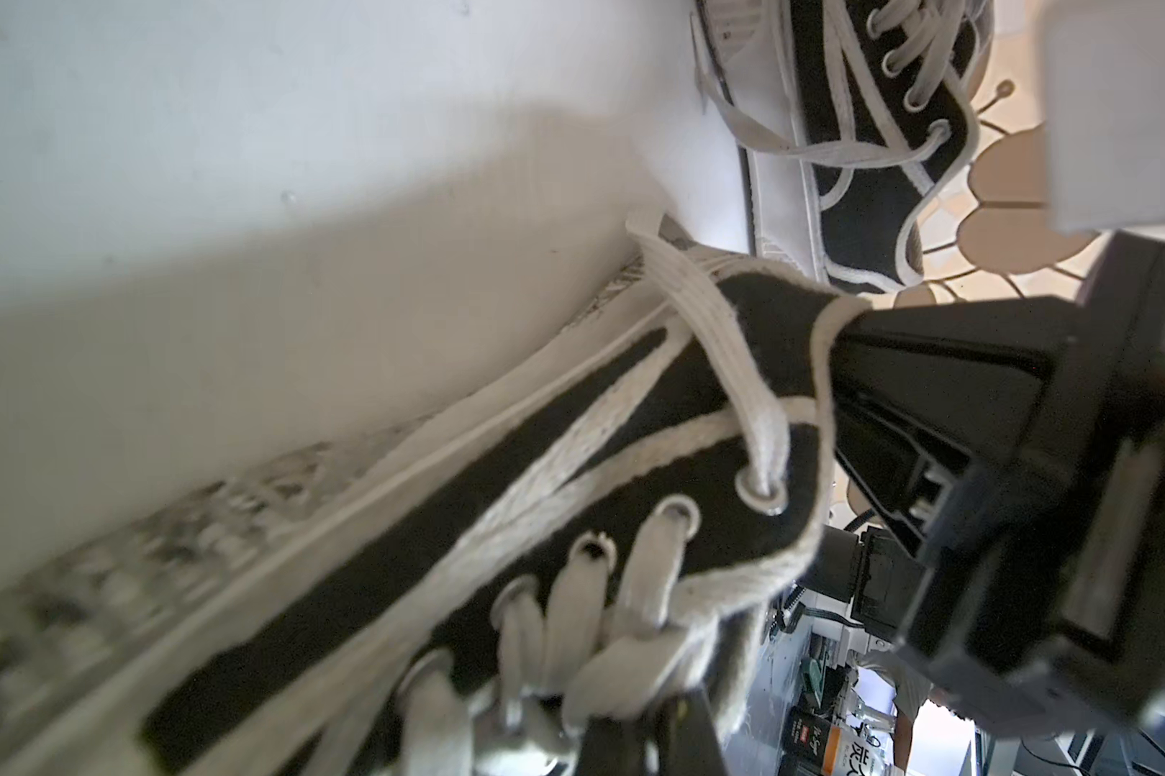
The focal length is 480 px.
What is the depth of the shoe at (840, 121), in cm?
17.3
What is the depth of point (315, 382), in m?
0.083
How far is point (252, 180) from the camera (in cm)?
6.7
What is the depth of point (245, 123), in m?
0.065
